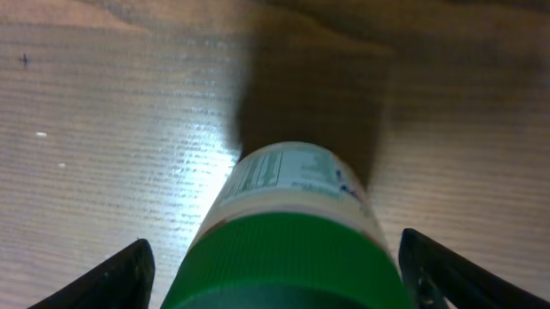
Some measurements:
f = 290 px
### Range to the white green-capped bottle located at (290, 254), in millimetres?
It's about 65 millimetres away.

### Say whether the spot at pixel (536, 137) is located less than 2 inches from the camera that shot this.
No

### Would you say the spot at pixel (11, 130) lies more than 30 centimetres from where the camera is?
No

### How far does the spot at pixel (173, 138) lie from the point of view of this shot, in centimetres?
Roughly 13.6 centimetres.

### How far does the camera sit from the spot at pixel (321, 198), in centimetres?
8.6 centimetres, roughly.

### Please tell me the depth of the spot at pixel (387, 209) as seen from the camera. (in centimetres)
I'd say 13.9 centimetres.

